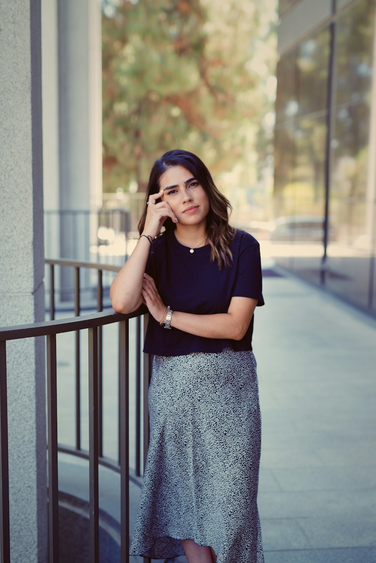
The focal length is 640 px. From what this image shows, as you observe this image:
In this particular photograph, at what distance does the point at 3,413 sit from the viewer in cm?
185

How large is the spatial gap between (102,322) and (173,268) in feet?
1.25

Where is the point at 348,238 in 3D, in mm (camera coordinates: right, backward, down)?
(2373, -9508, -640)

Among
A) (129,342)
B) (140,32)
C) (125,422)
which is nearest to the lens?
(125,422)

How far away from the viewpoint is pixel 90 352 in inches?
81.8

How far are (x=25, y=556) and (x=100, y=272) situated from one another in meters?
1.38

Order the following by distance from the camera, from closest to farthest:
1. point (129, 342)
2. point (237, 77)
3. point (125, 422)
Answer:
point (125, 422), point (129, 342), point (237, 77)

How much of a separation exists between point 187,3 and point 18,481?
2265 centimetres

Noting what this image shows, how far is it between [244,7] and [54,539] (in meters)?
26.6

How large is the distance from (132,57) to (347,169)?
13.9m

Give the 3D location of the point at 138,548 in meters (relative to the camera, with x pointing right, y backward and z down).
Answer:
(-0.19, -2.41, 1.00)

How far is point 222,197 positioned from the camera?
7.86ft

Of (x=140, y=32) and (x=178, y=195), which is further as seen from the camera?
(x=140, y=32)

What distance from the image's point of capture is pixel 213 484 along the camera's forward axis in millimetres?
2271

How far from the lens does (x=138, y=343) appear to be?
3.24 metres

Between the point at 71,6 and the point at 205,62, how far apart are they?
15.8 meters

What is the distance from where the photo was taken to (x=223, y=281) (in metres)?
2.27

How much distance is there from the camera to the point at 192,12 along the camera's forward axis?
23.1 metres

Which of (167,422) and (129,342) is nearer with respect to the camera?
(167,422)

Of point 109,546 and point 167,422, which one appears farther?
point 109,546

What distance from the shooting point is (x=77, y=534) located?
354 centimetres

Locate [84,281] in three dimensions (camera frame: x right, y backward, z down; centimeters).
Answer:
(-160, -990, 1)

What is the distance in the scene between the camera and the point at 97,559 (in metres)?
2.24
